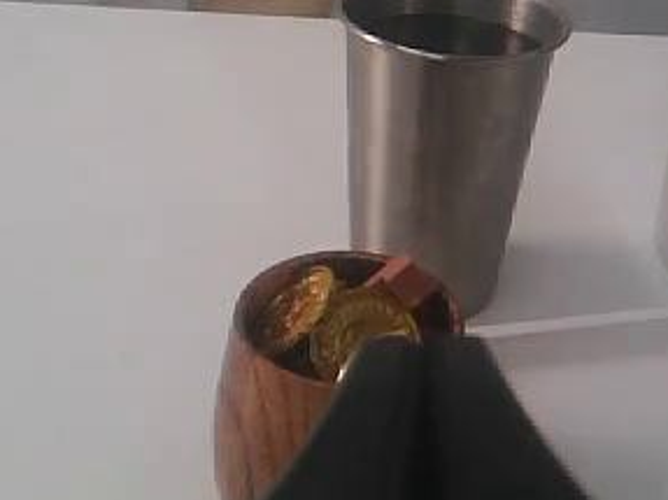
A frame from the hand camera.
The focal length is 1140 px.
Camera distance of the surface at (129, 182)? [cm] No need to be exact. Spell it out. Answer: Fifty-five centimetres
Looking at this photo, is the surface at (278, 19) or the surface at (634, 291) farther from where the picture was taken? Answer: The surface at (278, 19)
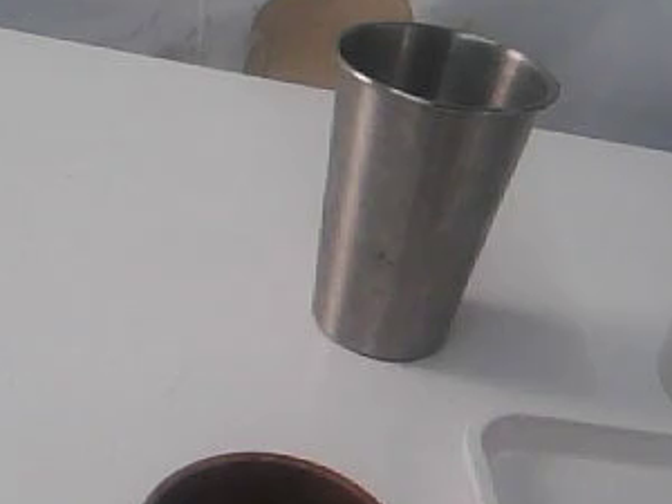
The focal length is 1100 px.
Camera distance of the surface at (68, 189)? [cm] No need to be exact. Spell it out. Answer: Fifty-six centimetres
Looking at this photo, is the surface at (30, 198) or the surface at (243, 153) farther from where the picture was taken? Answer: The surface at (243, 153)
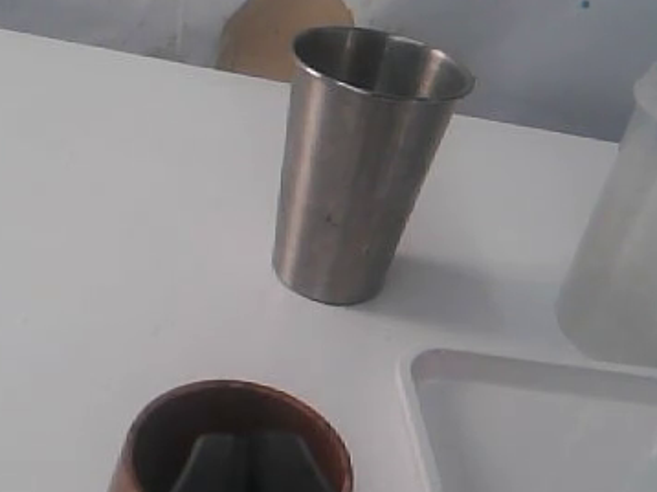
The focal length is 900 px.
Camera distance of the surface at (211, 223)? [cm] No need to be exact. Spell it out. Answer: Fifty-two centimetres
Looking at this photo, is the surface at (364, 219) or the surface at (490, 193) farther from where the picture was taken? Answer: The surface at (490, 193)
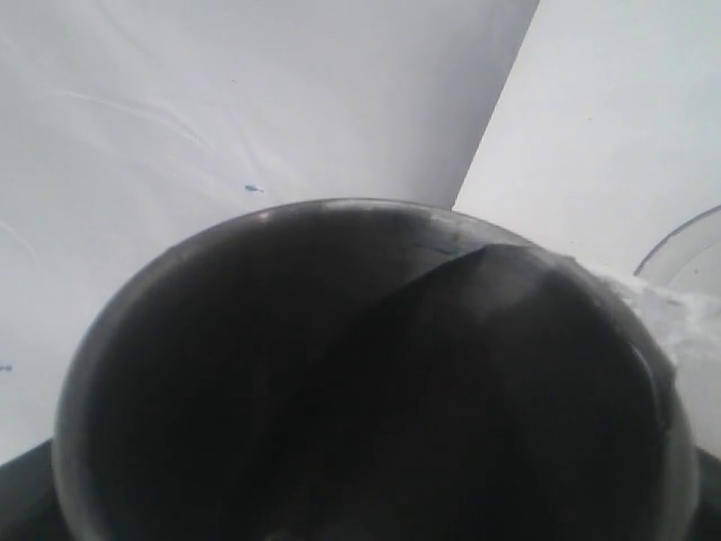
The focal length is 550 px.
Camera distance of the surface at (661, 106)? [cm] No need to be exact. Spell it out. Answer: Thirty-nine centimetres
